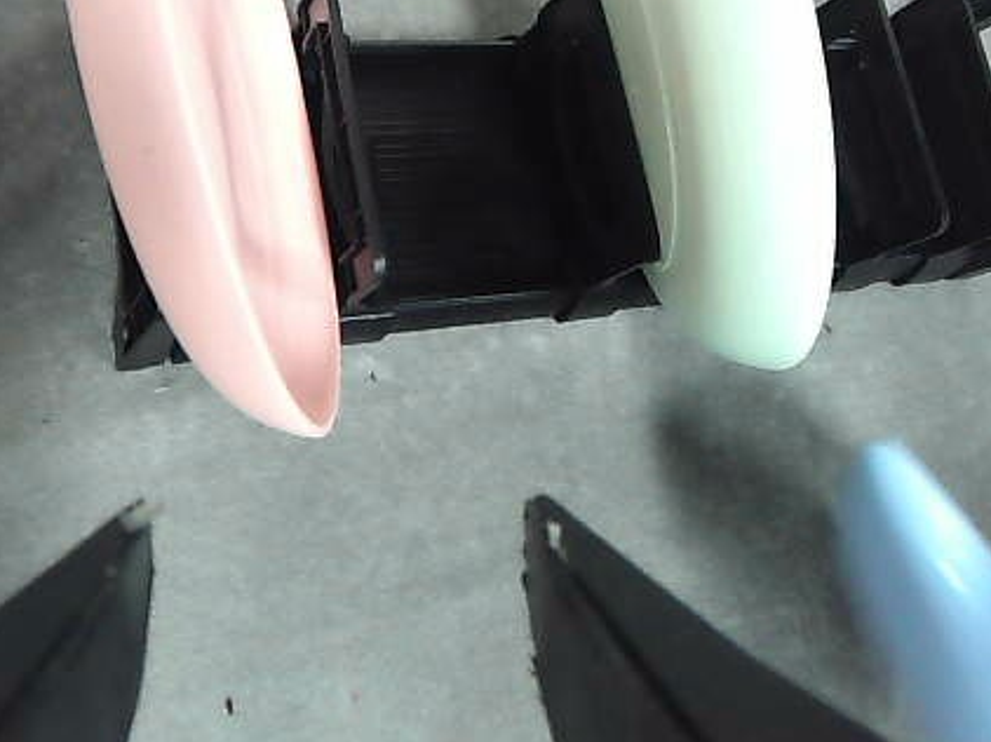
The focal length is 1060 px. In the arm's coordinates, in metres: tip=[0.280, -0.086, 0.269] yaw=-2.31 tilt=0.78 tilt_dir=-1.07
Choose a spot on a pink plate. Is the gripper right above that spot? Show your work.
Pink plate: pixel (174, 1)
Going straight down, the gripper lands at: (115, 640)
Gap right in the picture: about -0.017 m (measured in the arm's xy plane; from this camera angle, the point appears right of the landing spot)
Gap up in the picture: about 0.109 m
Picture right, in the arm's axes = (cos(yaw), sin(yaw)) = (cos(-2.31), sin(-2.31)) = (-0.674, -0.739)
Picture up, in the arm's axes = (-sin(yaw), cos(yaw)) = (0.739, -0.674)
Move = gap right * picture right + gap up * picture up = -0.017 * (-0.674, -0.739) + 0.109 * (0.739, -0.674) = (0.092, -0.061) m
New position = tip + move = (0.280, -0.086) + (0.092, -0.061) = (0.372, -0.147) m
Length of the move = sqrt(0.092^2 + (-0.061)^2) = 0.110 m
Lined up (within 0.02 m)? 0.110 >= 0.02, so no
